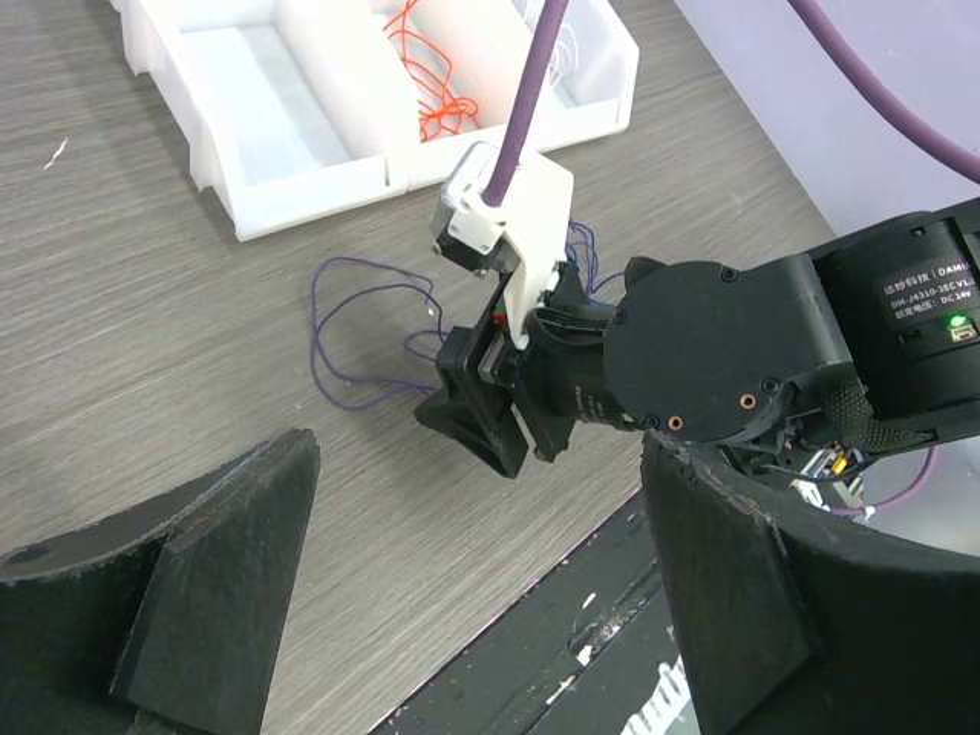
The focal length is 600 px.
Laterally, the white compartment tray near [291, 95] lies away from the gripper tips by 13.6 centimetres left.
Seen from the camera, the white compartment tray near [291, 95] lies at a depth of 42.6 centimetres.
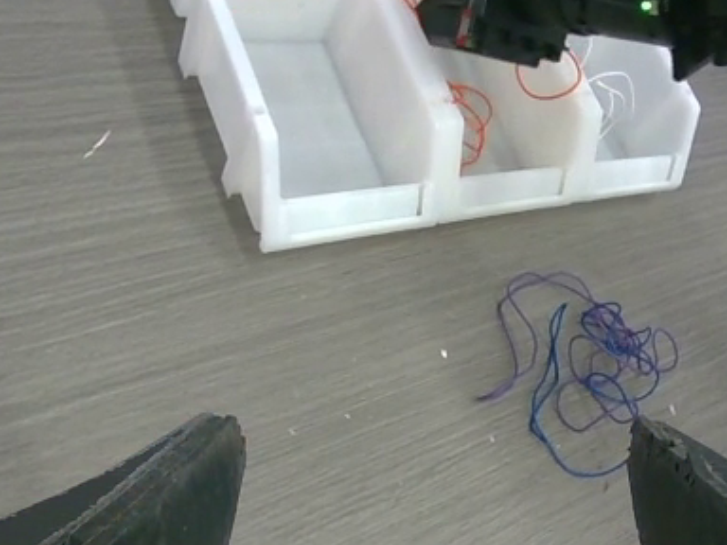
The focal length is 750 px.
Laterally, the white compartment tray near [349, 135] lies away from the gripper tips by 6.3 centimetres left.
Seen from the camera, the white compartment tray near [349, 135] lies at a depth of 50.8 centimetres.
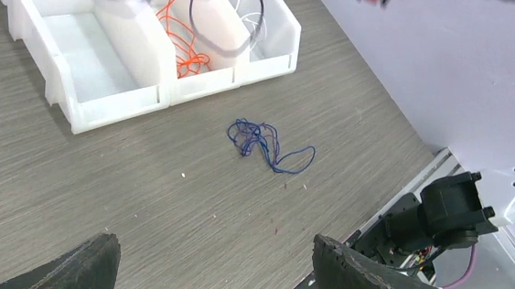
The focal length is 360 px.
Laterally, the white compartment tray near [95, 37] lies away from the gripper tips by 15.4 centimetres left.
Seen from the camera, the white compartment tray near [95, 37] lies at a depth of 44.8 centimetres.
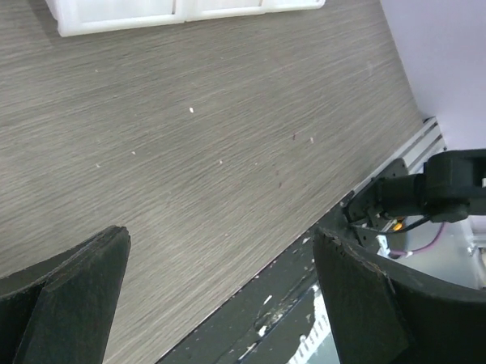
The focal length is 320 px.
Laterally, the white tray near [78, 16] lies away from the gripper tips by 10.8 centimetres left.
Seen from the camera, the white tray near [78, 16] lies at a depth of 23.7 centimetres.
